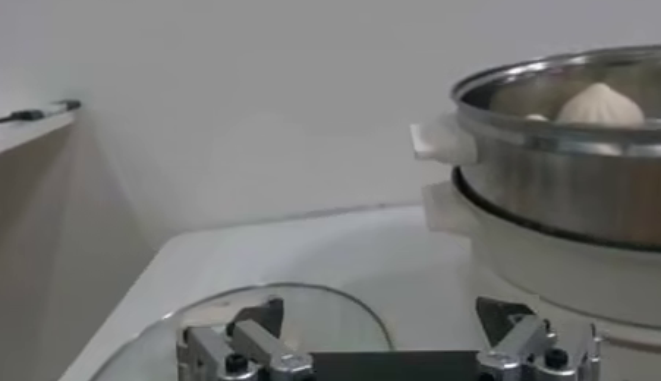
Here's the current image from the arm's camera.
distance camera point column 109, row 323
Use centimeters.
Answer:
Roughly 55.1 centimeters from the viewpoint.
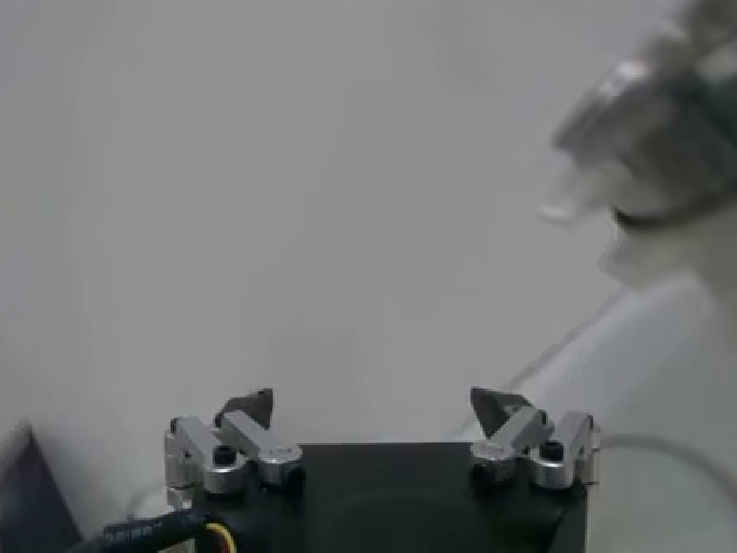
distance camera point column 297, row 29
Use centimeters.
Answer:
Roughly 60.5 centimeters from the viewpoint.
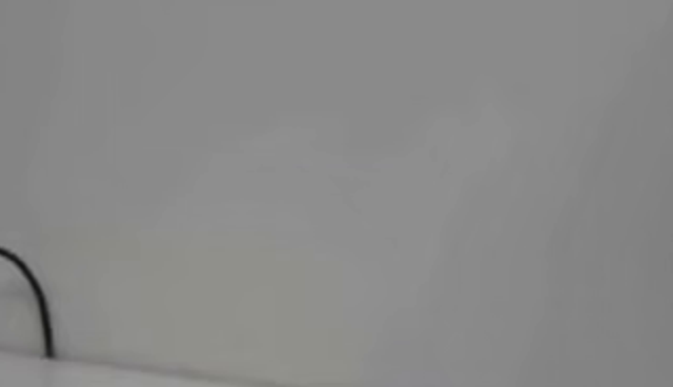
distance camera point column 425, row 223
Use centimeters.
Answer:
Roughly 52.8 centimeters from the viewpoint.
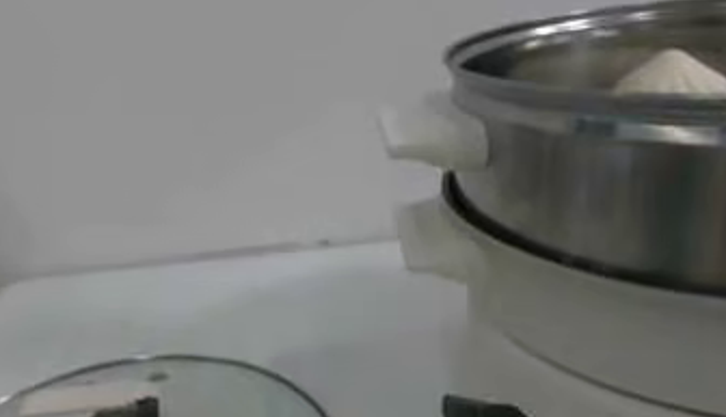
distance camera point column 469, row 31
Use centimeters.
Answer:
Roughly 64.8 centimeters from the viewpoint.
